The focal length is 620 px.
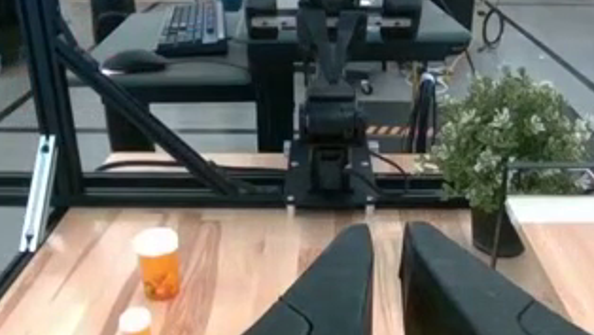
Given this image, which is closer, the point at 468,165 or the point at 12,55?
the point at 468,165

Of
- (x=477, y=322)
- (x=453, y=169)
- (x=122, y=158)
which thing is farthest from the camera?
(x=122, y=158)

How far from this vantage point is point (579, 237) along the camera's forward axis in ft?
1.64

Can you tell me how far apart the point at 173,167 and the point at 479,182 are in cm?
48.3

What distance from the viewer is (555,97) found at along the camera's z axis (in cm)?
63.9

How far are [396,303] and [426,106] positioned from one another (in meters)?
0.97

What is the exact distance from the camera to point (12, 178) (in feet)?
2.94

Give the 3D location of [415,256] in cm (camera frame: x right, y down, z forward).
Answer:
(1.8, 1.3, 9.3)

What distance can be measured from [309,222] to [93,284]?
27.6 centimetres

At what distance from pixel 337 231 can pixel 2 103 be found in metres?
3.39

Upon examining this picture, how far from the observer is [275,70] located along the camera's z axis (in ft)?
3.94

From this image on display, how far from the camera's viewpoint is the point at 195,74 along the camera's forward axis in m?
1.21

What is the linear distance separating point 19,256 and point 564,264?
0.61 metres

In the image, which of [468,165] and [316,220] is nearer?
[468,165]

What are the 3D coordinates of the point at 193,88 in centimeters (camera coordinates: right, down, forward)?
(-19.8, -15.5, 119.5)

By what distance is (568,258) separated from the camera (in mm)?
477

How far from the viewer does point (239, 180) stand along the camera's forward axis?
866mm

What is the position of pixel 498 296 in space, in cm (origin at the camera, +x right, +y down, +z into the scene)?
(2.5, 1.6, 7.5)

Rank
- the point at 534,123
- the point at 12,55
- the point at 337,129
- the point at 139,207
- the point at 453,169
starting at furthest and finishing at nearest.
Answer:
the point at 12,55 > the point at 139,207 > the point at 337,129 > the point at 453,169 > the point at 534,123

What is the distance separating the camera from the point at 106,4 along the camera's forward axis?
1791 millimetres

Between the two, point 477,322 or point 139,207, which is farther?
point 139,207

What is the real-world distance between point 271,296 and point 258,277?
40 millimetres

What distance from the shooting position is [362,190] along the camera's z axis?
84.4 cm
